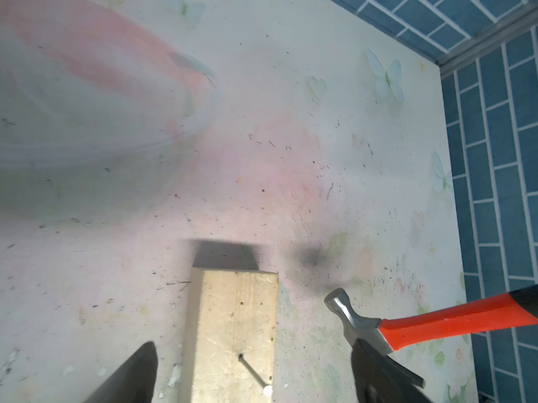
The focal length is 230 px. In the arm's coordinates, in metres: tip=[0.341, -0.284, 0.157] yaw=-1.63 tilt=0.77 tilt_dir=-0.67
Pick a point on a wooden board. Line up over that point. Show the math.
Wooden board: pixel (231, 325)
Going straight down, the gripper lands at: (181, 290)
Gap right in the image ≈ 0.035 m
Gap up in the image ≈ -0.025 m
Image right, in the arm's axes = (cos(yaw), sin(yaw)) = (cos(-1.63), sin(-1.63)) = (-0.059, -0.998)
Image up, in the arm's axes = (-sin(yaw), cos(yaw)) = (0.998, -0.059)
Move = gap right × image right + gap up × image up = 0.035 × (-0.059, -0.998) + (-0.025) × (0.998, -0.059) = (-0.027, -0.033) m
Goal = tip + move = (0.341, -0.284) + (-0.027, -0.033) = (0.314, -0.317) m
Length of the move = √((-0.027)² + (-0.033)²) = 0.043 m
Lined up before the move (within 0.02 m)? 0.043 ≥ 0.02, so no
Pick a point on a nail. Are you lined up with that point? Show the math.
Nail: pixel (266, 387)
Going straight down, the gripper lands at: (181, 290)
Gap right in the image ≈ 0.070 m
Gap up in the image ≈ -0.080 m
Image right, in the arm's axes = (cos(yaw), sin(yaw)) = (cos(-1.63), sin(-1.63)) = (-0.059, -0.998)
Image up, in the arm's axes = (-sin(yaw), cos(yaw)) = (0.998, -0.059)
Move = gap right × image right + gap up × image up = 0.070 × (-0.059, -0.998) + (-0.080) × (0.998, -0.059) = (-0.084, -0.065) m
Goal = tip + move = (0.341, -0.284) + (-0.084, -0.065) = (0.257, -0.349) m
Length of the move = √((-0.084)² + (-0.065)²) = 0.106 m
Lined up (within 0.02 m)? 0.106 ≥ 0.02, so no
